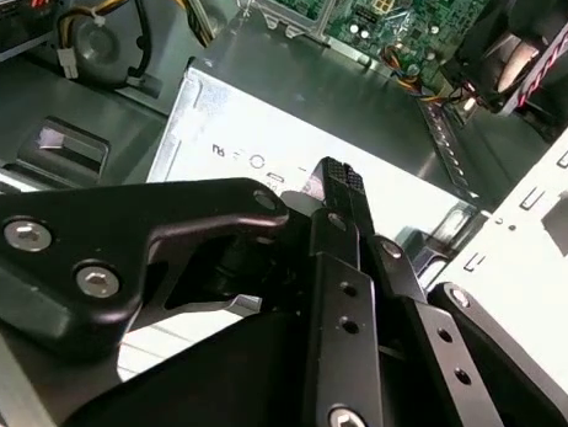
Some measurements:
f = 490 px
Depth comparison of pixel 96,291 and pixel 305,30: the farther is pixel 305,30.
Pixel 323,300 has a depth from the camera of 87 mm.
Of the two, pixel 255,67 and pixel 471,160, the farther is pixel 471,160.
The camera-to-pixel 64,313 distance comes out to 67 mm.
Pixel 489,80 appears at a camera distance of 231 mm.
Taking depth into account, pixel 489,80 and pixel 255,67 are 113 mm apart.
